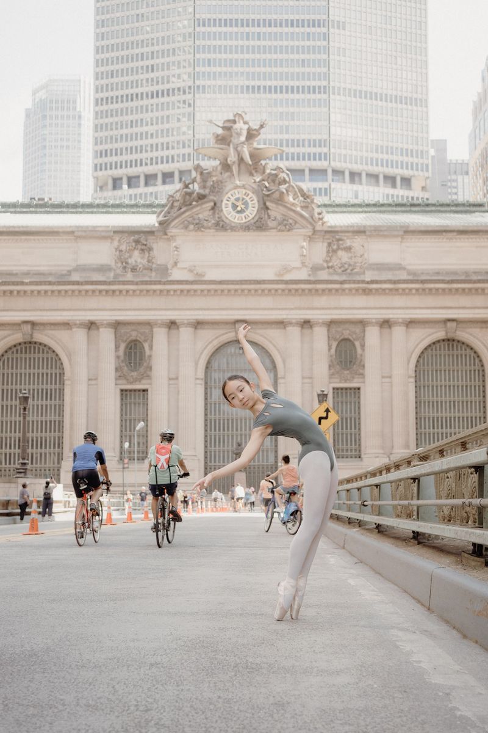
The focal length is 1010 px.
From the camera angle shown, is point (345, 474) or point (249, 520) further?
point (345, 474)

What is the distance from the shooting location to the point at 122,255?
5706cm

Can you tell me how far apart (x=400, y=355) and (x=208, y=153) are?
634 inches

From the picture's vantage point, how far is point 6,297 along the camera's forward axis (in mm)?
56375

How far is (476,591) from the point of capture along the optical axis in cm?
638

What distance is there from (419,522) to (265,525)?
1512cm

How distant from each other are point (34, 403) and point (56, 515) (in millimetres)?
20233

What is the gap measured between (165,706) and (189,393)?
51.1 m

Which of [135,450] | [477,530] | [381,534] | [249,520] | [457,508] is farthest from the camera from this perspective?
[135,450]

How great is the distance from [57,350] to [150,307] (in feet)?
19.2

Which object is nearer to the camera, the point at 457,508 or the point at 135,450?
the point at 457,508

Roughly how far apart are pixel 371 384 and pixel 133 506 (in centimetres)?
1464

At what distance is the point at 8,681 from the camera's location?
16.7 ft

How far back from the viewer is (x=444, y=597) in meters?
7.38

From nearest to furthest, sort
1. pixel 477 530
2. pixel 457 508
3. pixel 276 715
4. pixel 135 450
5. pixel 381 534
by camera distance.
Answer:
pixel 276 715, pixel 477 530, pixel 457 508, pixel 381 534, pixel 135 450

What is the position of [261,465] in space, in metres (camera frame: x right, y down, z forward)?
(1.01, 5.56, 56.81)

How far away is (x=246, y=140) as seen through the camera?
58.1 metres

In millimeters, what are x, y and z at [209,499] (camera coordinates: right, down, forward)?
(-1910, 7386, 56125)

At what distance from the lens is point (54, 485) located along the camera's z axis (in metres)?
38.3

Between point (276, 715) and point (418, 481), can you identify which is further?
point (418, 481)

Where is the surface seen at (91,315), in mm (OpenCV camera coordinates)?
(-8468, -2823, 56125)

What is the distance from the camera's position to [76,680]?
514 cm

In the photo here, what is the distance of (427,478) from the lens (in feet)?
34.1
